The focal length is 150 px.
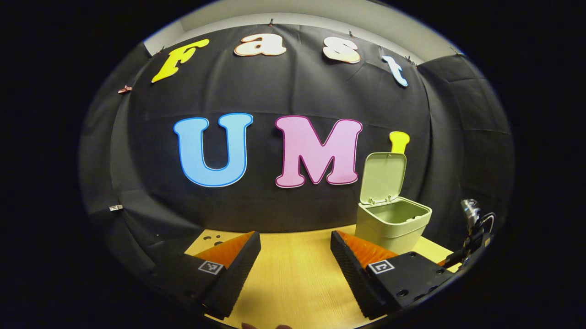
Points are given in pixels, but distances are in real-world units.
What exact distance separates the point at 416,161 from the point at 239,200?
1022 millimetres

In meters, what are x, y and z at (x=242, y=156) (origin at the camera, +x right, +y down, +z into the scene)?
(-0.189, -0.050, 0.529)

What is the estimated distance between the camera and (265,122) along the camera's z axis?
1.695ft

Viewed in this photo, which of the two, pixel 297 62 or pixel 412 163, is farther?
pixel 412 163

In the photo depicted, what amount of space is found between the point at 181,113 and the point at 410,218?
3.333ft

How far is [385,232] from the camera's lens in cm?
28.5

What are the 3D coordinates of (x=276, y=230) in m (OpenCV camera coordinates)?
(-0.081, 0.342, 0.652)

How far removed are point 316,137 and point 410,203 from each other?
457 millimetres

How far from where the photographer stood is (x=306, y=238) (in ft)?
2.139

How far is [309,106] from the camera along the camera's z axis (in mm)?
523

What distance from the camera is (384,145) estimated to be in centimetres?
60.5

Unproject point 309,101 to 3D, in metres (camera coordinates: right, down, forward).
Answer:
(0.065, -0.299, 0.518)

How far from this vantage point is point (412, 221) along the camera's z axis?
0.263 m

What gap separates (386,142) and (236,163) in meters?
0.685

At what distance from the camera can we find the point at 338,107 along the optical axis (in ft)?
1.760

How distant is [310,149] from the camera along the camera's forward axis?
1.833ft

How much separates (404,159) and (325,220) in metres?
0.482

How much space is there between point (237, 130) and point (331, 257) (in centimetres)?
68.7

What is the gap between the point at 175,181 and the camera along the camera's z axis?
51.1 centimetres

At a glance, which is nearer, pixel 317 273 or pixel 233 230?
pixel 317 273

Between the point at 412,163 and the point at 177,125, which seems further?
the point at 412,163
